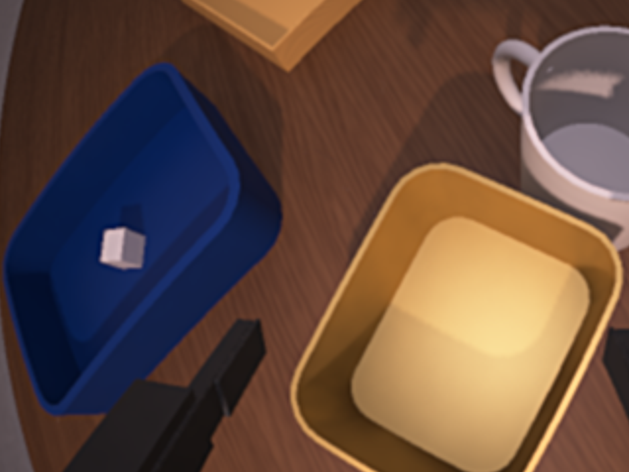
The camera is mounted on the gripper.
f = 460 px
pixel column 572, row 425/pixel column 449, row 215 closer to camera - Pixel column 572, row 425.
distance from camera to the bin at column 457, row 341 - 25.7 cm.
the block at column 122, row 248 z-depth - 35.4 cm.
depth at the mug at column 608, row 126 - 24.8 cm.
